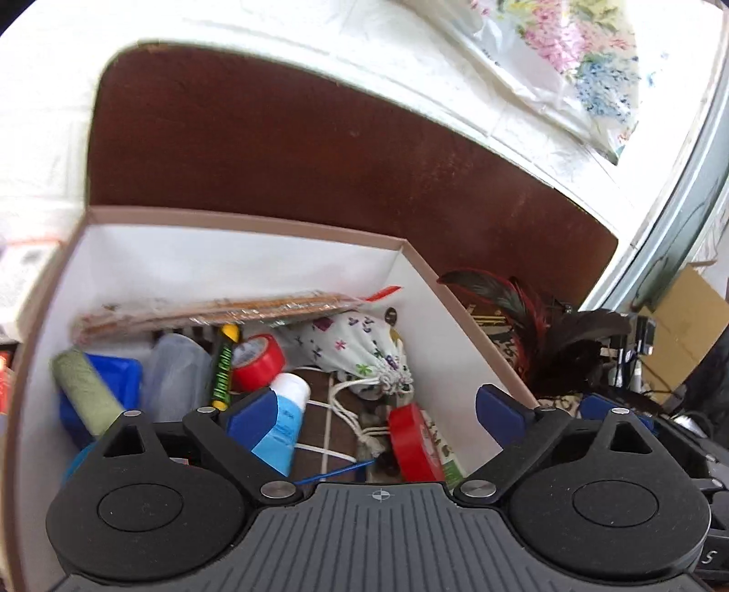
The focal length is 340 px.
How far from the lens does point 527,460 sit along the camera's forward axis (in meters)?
0.068

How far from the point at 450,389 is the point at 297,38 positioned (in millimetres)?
318

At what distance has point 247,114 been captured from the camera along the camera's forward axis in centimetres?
20.9

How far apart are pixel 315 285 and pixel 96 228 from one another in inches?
8.52

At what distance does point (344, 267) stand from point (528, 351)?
0.192 meters

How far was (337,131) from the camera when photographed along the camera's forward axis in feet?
0.820

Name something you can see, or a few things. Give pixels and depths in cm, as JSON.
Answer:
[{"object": "box", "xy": [237, 259], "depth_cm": 27.8}]

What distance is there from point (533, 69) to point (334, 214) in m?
0.263

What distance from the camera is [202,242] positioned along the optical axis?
0.251 m

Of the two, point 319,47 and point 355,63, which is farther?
point 355,63

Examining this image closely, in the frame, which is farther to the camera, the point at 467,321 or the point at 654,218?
the point at 654,218

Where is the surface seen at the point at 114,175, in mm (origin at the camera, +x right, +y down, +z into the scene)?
(-198, -101, 185)

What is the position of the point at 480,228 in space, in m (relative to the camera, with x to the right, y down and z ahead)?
(0.125, -0.099, 0.393)

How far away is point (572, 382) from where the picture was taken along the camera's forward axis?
0.878 ft

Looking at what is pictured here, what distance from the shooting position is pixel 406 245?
34.1cm

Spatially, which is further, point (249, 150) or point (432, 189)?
point (432, 189)

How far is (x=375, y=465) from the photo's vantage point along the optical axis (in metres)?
0.227

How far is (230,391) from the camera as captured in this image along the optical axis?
0.705 feet
